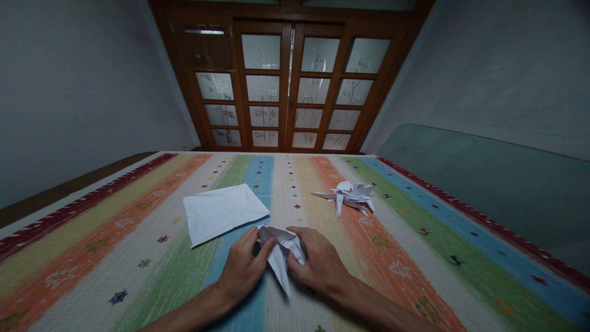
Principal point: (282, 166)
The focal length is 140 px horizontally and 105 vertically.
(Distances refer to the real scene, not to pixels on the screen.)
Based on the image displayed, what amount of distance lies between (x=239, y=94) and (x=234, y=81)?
0.178 metres

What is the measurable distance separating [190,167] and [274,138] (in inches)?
69.10

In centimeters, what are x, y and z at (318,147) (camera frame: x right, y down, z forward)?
(61.6, -43.5, 244.0)

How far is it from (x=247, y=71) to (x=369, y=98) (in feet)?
5.366

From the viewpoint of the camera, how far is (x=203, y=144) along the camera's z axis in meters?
2.314

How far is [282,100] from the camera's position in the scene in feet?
6.248

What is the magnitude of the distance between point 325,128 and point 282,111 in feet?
2.350

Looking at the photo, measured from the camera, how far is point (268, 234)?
0.282 m

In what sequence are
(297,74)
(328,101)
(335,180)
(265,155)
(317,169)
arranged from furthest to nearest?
(328,101) → (297,74) → (265,155) → (317,169) → (335,180)

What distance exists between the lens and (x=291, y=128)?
7.179 ft

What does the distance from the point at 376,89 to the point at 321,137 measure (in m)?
1.012

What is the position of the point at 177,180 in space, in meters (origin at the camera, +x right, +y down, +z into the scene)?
(-0.430, 0.073, 0.589)

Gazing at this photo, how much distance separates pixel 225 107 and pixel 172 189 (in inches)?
76.09

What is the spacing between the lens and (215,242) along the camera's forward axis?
1.149 ft

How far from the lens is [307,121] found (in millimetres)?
2148

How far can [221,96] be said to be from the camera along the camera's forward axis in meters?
1.898

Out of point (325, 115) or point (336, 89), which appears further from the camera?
point (325, 115)

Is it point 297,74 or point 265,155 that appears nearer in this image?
point 265,155

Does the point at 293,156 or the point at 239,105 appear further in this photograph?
the point at 239,105

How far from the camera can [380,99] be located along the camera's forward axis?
1.928 m

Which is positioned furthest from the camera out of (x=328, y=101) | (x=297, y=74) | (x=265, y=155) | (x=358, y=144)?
(x=358, y=144)

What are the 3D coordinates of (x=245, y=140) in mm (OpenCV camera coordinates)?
(-603, -571, 2353)

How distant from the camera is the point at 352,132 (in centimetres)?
228.0
